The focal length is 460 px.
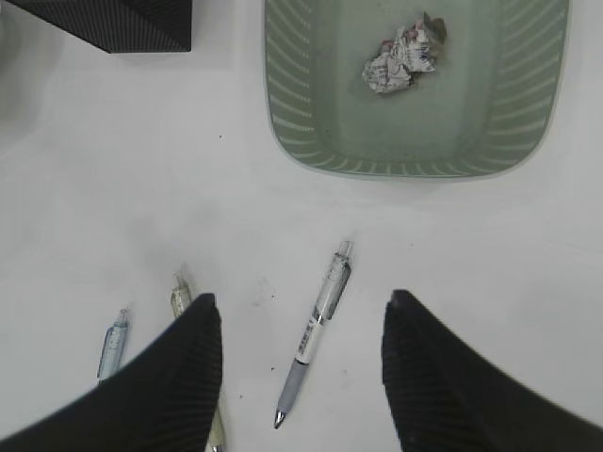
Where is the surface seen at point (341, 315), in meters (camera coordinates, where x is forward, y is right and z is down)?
(0.345, 0.028, 0.081)

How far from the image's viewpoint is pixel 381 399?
34.2 centimetres

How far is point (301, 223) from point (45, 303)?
229 millimetres

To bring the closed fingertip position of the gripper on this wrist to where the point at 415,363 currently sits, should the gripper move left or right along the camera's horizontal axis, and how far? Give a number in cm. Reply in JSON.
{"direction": "right", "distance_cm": 2.3}

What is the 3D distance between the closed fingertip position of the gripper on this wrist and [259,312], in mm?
243

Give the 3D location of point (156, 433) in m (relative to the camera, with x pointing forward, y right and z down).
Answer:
(0.070, -0.022, 0.034)

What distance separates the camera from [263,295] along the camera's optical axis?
1.164 feet

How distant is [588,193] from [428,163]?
0.106 meters

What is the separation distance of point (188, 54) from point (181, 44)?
19 mm

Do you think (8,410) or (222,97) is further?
(8,410)

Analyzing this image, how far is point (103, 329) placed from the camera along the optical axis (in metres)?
0.380

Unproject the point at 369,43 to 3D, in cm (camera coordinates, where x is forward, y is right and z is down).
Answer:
(32.8, 4.7, -11.6)

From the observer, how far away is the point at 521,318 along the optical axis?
32.2cm

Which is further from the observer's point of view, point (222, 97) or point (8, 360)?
point (8, 360)

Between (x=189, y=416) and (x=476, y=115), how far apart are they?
0.285 m

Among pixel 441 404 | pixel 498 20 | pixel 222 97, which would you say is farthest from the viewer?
pixel 222 97

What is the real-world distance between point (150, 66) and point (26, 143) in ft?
0.412

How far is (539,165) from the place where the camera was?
12.44 inches

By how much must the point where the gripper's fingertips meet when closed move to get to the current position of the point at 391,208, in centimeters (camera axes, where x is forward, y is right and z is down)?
(21.4, 6.5, -2.5)

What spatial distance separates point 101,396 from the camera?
73 mm

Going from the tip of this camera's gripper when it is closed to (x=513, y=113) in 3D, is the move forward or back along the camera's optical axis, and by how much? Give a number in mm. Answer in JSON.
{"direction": "forward", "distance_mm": 156}

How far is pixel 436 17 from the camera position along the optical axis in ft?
1.047

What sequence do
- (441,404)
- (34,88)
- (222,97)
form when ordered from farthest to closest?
(34,88) → (222,97) → (441,404)

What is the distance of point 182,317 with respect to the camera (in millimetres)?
102

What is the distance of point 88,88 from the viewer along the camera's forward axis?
374 millimetres

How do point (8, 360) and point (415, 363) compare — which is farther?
point (8, 360)
